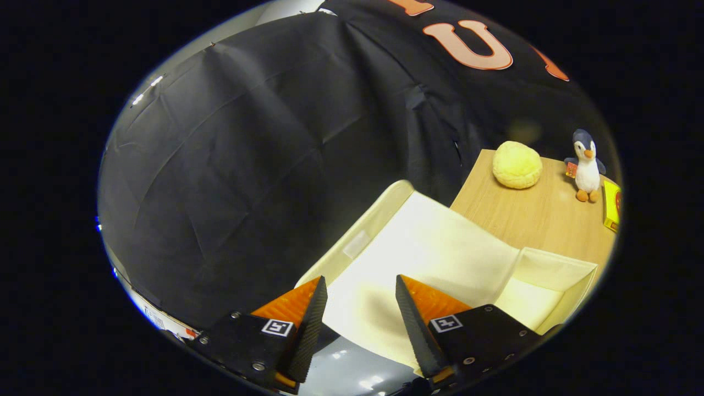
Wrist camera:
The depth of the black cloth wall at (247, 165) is 19.4 inches.
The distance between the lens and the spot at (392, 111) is 28.4 inches.
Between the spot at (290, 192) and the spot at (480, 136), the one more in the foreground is the spot at (290, 192).
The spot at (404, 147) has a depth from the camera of 32.5 inches.
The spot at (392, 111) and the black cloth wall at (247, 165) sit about 26.2 inches from each other.
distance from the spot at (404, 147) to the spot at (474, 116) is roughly 16.5 inches
